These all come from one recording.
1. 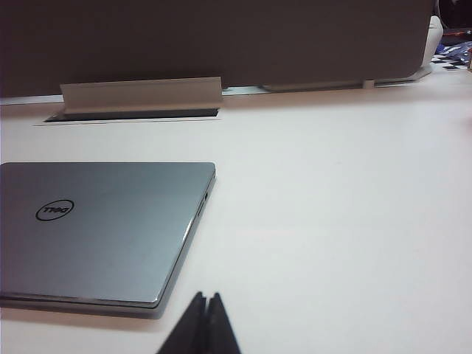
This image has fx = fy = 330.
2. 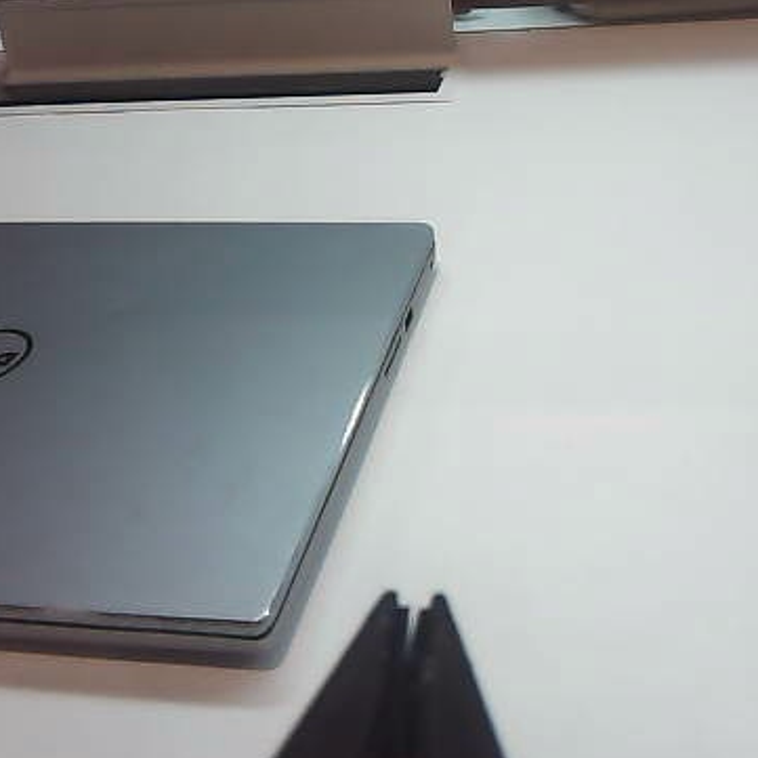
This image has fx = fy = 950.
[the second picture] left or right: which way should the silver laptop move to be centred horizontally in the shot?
right
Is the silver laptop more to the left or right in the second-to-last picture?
left
